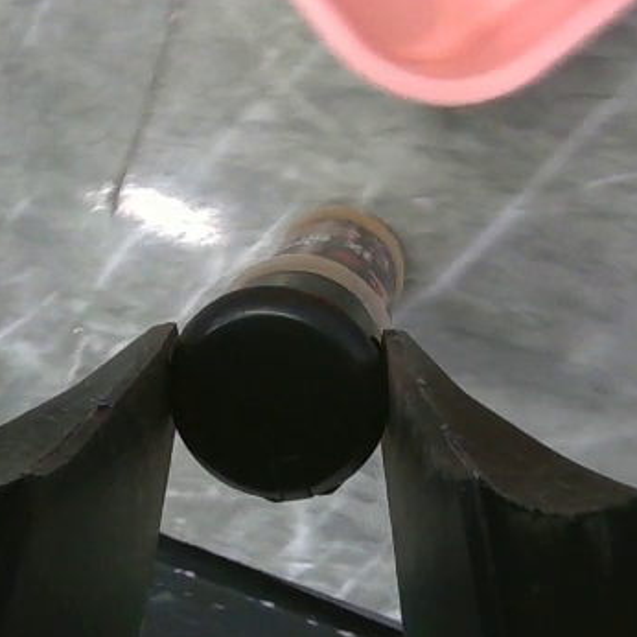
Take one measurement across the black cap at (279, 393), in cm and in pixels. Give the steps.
Physical size: about 4.0 cm
Edges: (279, 277), (279, 499)
Size in pixels = 499 - 277 = 222 px
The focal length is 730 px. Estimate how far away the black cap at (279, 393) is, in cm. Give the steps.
Distance = focal length * physical size / size in pixels = 730 * 4.0 / 222 = 13.2 cm
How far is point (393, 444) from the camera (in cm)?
11.9
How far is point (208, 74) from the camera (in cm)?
22.7
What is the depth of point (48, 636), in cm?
7.6
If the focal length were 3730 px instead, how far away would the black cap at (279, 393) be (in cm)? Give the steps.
Distance = focal length * physical size / size in pixels = 3730 * 4.0 / 222 = 67.2 cm
